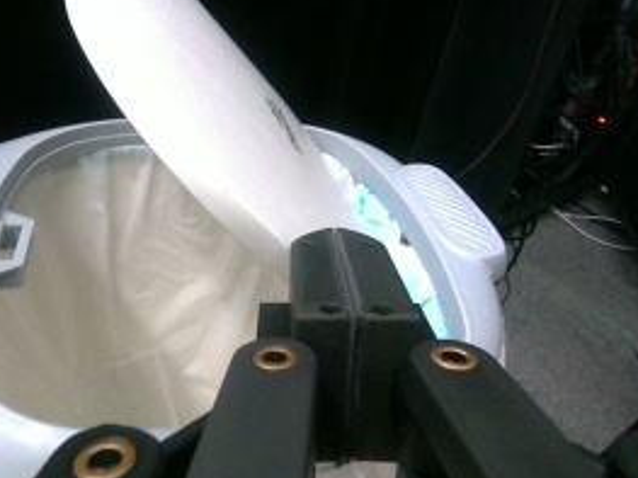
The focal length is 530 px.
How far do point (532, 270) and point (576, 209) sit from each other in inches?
17.62

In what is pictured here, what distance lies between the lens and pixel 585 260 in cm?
175.5

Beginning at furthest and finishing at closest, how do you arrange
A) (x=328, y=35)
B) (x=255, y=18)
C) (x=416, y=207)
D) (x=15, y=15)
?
1. (x=328, y=35)
2. (x=255, y=18)
3. (x=15, y=15)
4. (x=416, y=207)

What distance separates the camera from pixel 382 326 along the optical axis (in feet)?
0.262

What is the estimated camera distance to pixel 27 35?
1184 mm

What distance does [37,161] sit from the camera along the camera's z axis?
218 millimetres

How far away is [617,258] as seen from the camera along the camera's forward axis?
5.842 ft

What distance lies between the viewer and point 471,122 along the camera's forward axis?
1.419m

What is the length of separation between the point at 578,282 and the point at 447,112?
2.304ft

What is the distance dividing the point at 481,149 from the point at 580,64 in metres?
0.521

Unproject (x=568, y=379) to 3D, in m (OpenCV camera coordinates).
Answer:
(0.616, 0.350, 1.340)

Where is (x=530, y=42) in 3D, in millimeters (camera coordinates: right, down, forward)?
(499, -466, 1299)

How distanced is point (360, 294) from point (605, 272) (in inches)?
72.90

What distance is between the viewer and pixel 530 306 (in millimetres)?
1540

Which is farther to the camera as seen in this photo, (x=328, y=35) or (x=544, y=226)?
(x=544, y=226)

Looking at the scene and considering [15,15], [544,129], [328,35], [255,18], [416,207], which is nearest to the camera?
[416,207]

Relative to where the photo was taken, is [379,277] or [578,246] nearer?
[379,277]

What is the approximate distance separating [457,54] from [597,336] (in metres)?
0.844

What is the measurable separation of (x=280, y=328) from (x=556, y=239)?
6.294 feet

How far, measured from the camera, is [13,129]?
50.69 inches

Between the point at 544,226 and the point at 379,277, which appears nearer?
the point at 379,277

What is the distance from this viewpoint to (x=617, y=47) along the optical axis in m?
1.725

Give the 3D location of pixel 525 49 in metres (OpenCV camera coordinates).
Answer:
(0.491, -0.453, 1.309)
